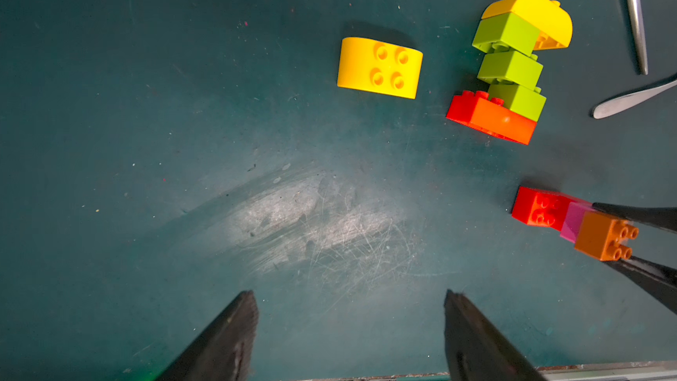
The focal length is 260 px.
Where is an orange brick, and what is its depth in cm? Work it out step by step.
Location: (605, 234)
Edge pixels: (599, 260), (613, 216)
Span in the image = √((613 - 599)² + (260 - 216)²) = 46 px
Physical span ≈ 3.4 cm
Distance = focal length · physical span / span in the image = 260 · 3.4 / 46 = 19.2 cm
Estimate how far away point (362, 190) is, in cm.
22.4
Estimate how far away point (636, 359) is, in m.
0.431
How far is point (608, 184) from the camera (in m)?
0.310
